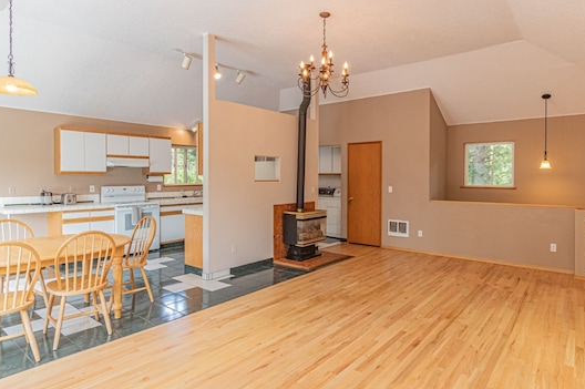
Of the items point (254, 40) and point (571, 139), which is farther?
point (571, 139)

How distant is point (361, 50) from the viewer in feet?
17.1

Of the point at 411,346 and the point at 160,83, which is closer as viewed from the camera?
the point at 411,346

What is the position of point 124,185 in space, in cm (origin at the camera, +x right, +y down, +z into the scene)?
(-318, -18, 692)

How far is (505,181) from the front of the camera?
673 centimetres

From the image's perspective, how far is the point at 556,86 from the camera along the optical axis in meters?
5.47

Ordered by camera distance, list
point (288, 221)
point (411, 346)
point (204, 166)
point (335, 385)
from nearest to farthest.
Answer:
point (335, 385), point (411, 346), point (204, 166), point (288, 221)

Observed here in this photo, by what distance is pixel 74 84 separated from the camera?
5648 mm

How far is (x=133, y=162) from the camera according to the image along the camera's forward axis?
6.78 m

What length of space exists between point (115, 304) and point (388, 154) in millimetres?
5163

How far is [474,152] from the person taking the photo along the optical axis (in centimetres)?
709

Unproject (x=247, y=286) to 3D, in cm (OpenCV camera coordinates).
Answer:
(-57, 117, 462)

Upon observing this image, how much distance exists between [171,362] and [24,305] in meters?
1.16

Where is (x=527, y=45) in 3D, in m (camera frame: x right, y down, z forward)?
(3.38, -2.13, 4.87)

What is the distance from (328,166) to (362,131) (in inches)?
54.1

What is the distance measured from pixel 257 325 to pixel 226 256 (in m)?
1.83

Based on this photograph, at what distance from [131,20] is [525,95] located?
20.1ft

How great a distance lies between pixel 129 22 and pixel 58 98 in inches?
89.4

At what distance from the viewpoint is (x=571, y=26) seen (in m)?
3.54

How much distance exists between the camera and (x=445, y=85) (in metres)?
6.11

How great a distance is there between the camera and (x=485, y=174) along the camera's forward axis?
6.96m

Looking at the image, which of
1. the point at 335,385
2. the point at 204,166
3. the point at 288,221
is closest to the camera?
the point at 335,385

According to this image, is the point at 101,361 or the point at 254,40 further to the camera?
the point at 254,40
